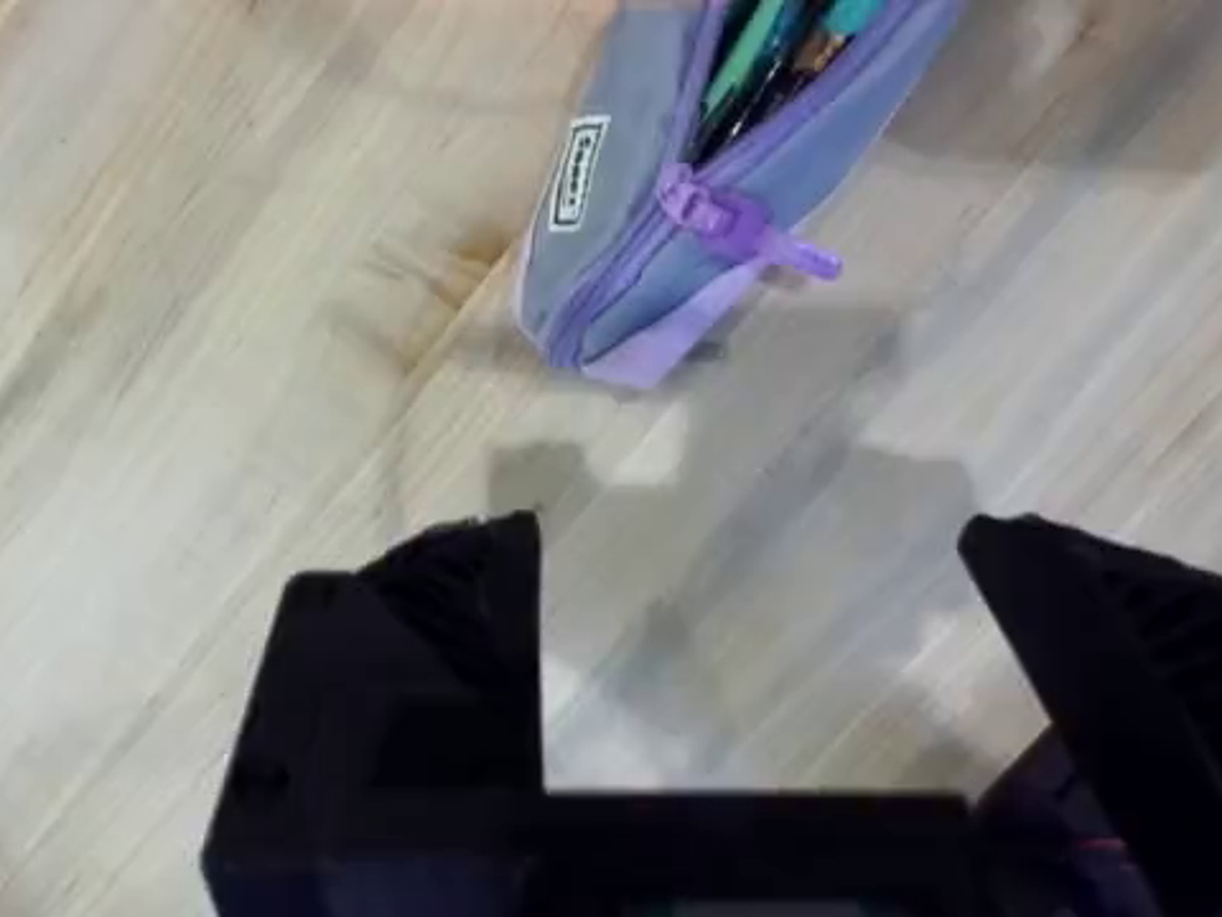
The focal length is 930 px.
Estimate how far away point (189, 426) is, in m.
0.40
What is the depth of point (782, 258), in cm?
29.9
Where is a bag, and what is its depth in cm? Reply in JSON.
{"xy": [660, 230], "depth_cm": 28.5}
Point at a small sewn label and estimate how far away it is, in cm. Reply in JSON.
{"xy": [576, 177], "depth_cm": 31.9}
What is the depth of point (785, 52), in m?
0.33
